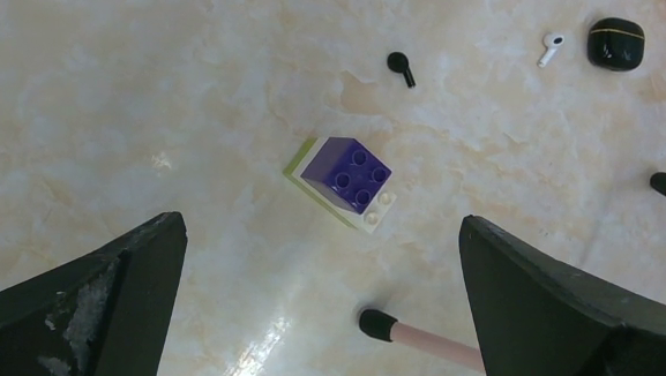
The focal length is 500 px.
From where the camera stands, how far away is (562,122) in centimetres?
44.0

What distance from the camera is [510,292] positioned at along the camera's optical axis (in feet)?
0.364

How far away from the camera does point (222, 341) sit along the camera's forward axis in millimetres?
339

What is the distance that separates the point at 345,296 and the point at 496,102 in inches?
7.90

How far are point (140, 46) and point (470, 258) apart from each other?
25.5cm

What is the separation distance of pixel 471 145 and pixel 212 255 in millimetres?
219

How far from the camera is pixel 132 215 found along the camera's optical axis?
31.2cm

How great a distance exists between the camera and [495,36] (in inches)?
16.05

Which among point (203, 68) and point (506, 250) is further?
point (203, 68)

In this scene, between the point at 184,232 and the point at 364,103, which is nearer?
the point at 184,232

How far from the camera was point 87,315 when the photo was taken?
88 mm

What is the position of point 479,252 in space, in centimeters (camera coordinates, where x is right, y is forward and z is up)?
(3.8, 13.2, -1.6)

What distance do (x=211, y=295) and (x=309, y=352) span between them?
8.4 cm

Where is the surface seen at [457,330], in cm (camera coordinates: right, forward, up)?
(10.0, 41.0, -11.4)

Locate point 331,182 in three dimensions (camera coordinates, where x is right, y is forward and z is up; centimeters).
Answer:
(-0.1, 27.6, 0.3)

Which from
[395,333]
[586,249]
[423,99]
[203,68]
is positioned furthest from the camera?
[586,249]

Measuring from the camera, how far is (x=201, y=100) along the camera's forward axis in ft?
1.060

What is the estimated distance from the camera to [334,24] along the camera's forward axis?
354mm

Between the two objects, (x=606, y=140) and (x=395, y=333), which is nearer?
(x=395, y=333)

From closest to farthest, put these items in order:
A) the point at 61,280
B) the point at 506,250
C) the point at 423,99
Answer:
the point at 61,280, the point at 506,250, the point at 423,99

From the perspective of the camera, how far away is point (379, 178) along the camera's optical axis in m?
0.287

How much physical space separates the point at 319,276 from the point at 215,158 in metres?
0.112

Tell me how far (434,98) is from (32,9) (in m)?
0.281
